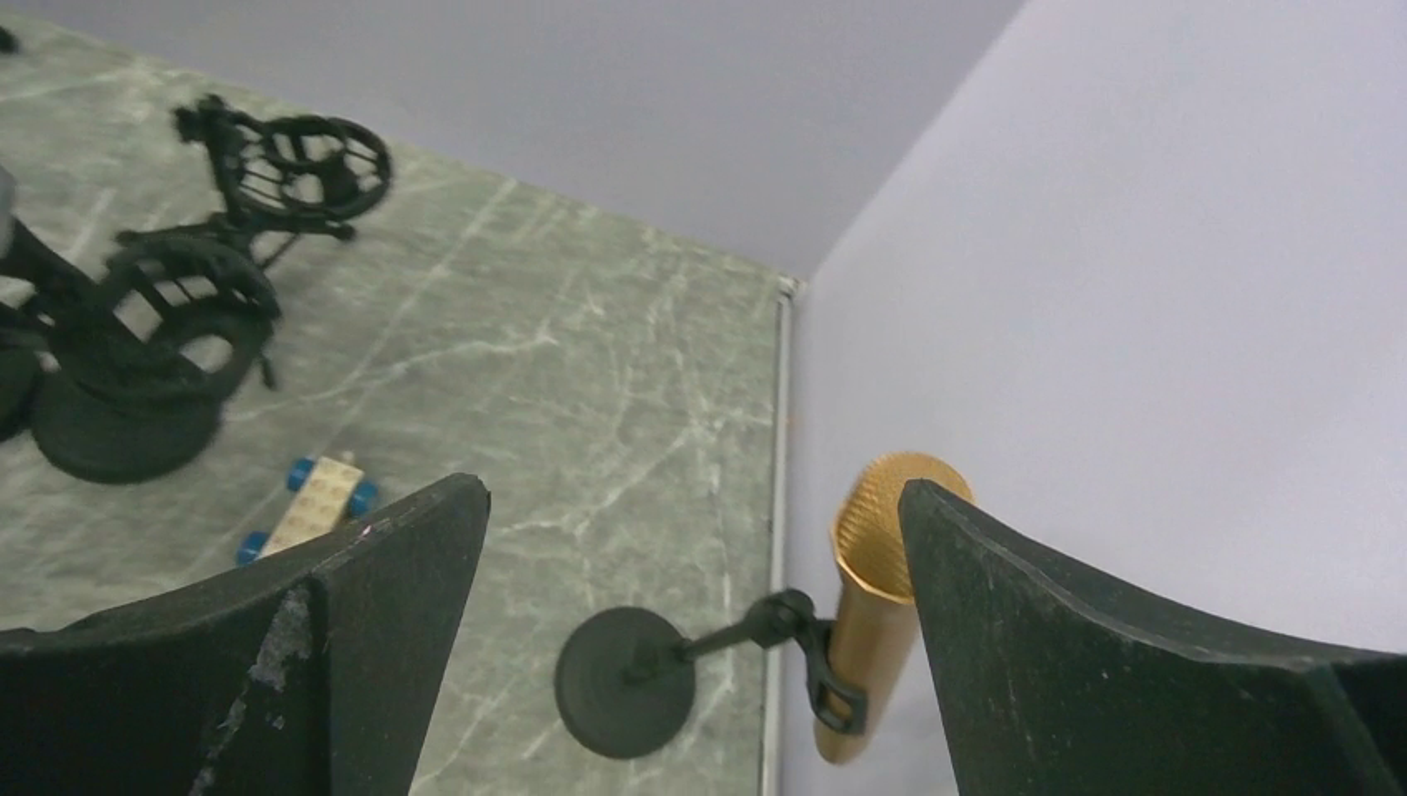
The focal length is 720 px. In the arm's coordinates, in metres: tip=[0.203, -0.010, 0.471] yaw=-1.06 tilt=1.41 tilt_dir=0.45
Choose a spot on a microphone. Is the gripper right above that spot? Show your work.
Microphone: at (876, 614)
Where the gripper would land: (486, 722)
Offset right in the picture: about 0.107 m
Offset up in the picture: about 0.005 m
Picture right, in the arm's axes = (cos(yaw), sin(yaw)) = (cos(-1.06), sin(-1.06)) = (0.489, -0.872)
Picture up, in the arm's axes = (-sin(yaw), cos(yaw)) = (0.872, 0.489)
Move = offset right * picture right + offset up * picture up = 0.107 * (0.489, -0.872) + 0.005 * (0.872, 0.489) = (0.057, -0.091) m
New position = tip + move = (0.203, -0.010) + (0.057, -0.091) = (0.260, -0.101) m
Length of the move = sqrt(0.057^2 + (-0.091)^2) = 0.107 m
Lined up (within 0.02 m)? 0.107 >= 0.02, so no
